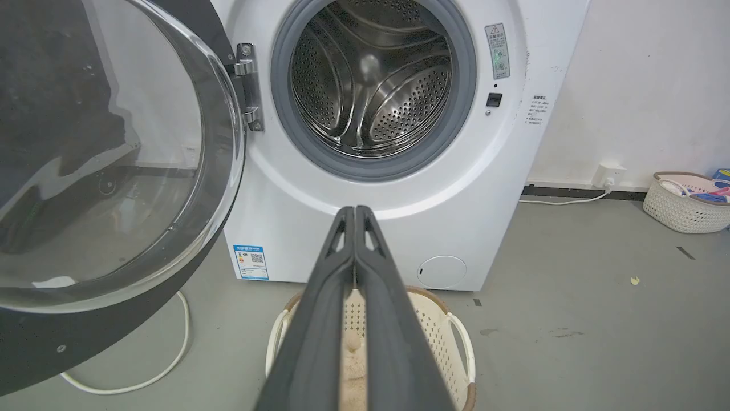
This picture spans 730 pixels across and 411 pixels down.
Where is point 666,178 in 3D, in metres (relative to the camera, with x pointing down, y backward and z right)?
(-0.083, -1.016, 1.184)

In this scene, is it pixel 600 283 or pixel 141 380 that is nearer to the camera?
pixel 141 380

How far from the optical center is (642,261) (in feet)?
2.715

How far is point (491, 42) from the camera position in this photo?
416 millimetres

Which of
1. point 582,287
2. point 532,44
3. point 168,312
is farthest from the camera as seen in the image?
point 582,287

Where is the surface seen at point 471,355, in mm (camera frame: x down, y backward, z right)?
(229, -403, 162)

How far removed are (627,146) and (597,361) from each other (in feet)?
2.892

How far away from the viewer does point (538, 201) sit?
111.1cm

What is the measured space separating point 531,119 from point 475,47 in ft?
0.495

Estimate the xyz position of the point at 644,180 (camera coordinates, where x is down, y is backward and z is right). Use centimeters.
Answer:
(-8.1, -109.3, 116.9)

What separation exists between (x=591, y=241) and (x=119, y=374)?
51.69 inches

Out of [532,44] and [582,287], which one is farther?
[582,287]

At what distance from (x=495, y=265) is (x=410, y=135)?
508 mm

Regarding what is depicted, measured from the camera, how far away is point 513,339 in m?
0.612

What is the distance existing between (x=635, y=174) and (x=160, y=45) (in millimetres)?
1549

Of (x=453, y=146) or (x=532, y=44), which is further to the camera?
(x=453, y=146)

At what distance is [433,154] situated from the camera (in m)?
0.517

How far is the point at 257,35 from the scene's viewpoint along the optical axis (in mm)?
424

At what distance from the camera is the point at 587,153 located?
1.046 m

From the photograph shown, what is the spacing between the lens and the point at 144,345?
0.563m

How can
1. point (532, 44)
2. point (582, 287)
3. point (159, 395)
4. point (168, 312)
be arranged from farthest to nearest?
point (582, 287)
point (168, 312)
point (159, 395)
point (532, 44)

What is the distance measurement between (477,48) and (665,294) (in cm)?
88.0

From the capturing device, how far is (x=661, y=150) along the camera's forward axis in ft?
3.358
